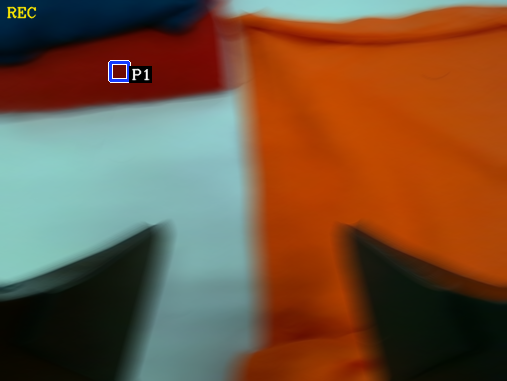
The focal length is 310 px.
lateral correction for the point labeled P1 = left by 10.1 centimetres
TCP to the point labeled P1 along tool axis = 13.7 centimetres
